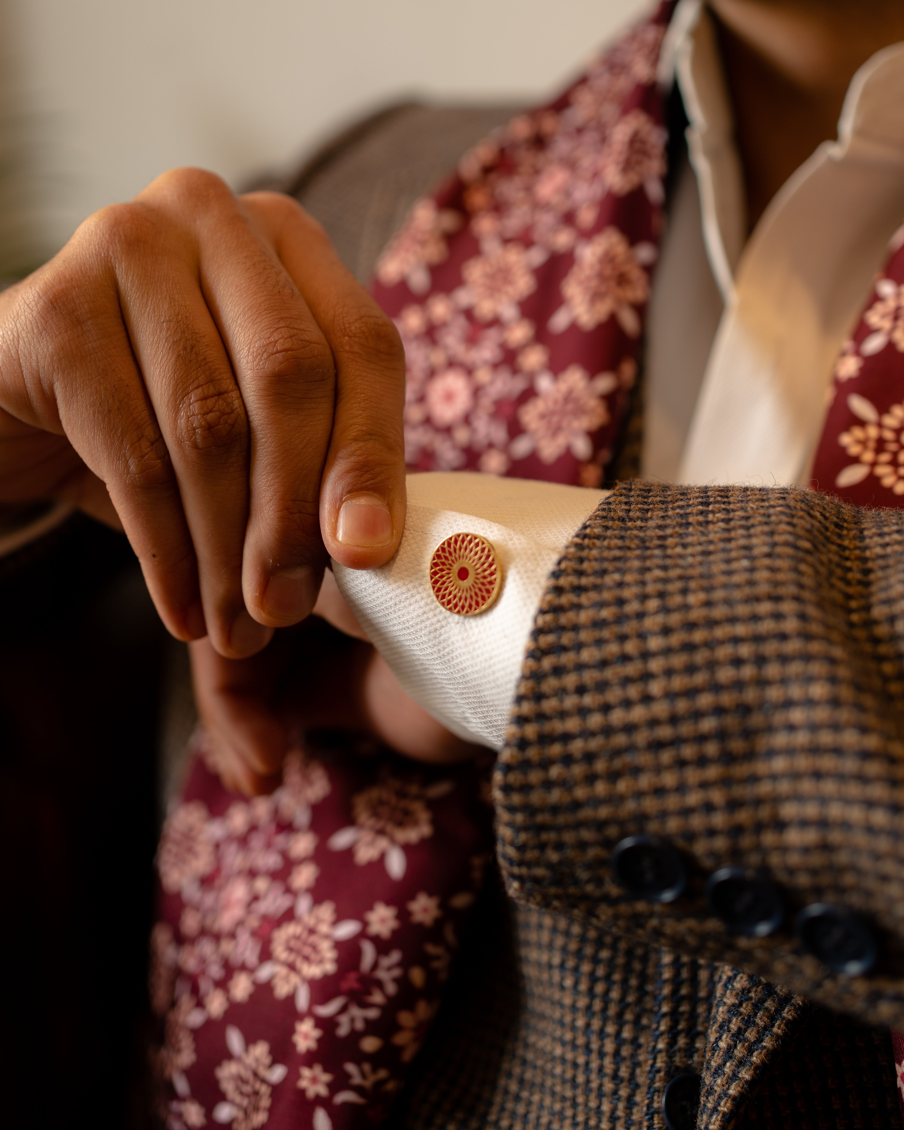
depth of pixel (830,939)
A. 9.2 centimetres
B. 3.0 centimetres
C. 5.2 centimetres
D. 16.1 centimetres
D
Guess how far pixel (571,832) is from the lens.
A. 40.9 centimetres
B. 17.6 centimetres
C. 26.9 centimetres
B
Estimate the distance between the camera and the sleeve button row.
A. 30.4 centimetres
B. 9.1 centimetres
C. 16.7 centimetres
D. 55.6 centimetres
C
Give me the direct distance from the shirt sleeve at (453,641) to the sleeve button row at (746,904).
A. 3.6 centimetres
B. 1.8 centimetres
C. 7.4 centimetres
C
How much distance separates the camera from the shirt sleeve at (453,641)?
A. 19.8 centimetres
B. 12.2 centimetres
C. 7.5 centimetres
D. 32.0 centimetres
A
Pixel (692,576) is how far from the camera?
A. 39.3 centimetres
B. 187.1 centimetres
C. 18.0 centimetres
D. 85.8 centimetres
C
